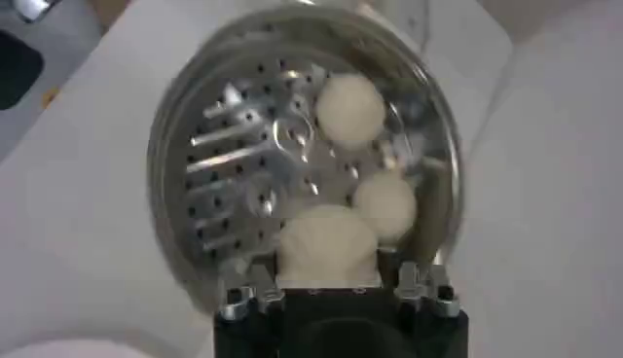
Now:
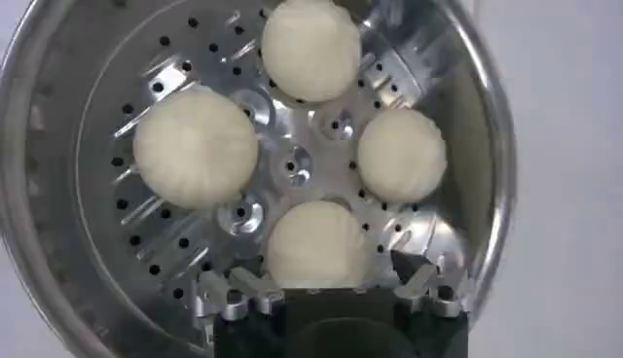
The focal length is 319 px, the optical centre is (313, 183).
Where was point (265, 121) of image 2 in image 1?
[303, 143]
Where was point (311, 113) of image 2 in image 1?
[332, 153]
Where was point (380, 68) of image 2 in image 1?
[391, 143]
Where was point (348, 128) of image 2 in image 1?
[355, 172]
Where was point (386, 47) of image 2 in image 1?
[401, 130]
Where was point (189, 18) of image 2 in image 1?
[281, 61]
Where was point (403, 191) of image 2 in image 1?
[376, 229]
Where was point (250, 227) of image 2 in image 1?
[264, 210]
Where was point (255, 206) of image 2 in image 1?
[273, 195]
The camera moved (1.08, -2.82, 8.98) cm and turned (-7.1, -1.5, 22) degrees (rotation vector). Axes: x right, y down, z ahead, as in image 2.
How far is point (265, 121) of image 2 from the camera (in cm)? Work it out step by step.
Match in image 1: (303, 143)
Lens distortion: small
With the camera's turn undone = (303, 143) rotated by (7.1, 1.5, -22) degrees = (289, 108)
Shift in x = 289 - 265 = 24 px
Pixels from centre = 289 - 313 = -24 px
Depth = (focal length * move right - pixels from centre * move ahead) / shift = (319 * 1.08 - (-24) * 8.98) / 24 = (344.52 - (-215.52)) / 24 = 560.04 / 24 = 23.3 cm
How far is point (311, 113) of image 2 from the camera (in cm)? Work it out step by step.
Match in image 1: (332, 153)
Lens distortion: small
With the camera's turn undone = (332, 153) rotated by (7.1, 1.5, -22) degrees = (320, 107)
Shift in x = 320 - 311 = 9 px, too small to triangulate
Estimated depth ~ 25.0 cm
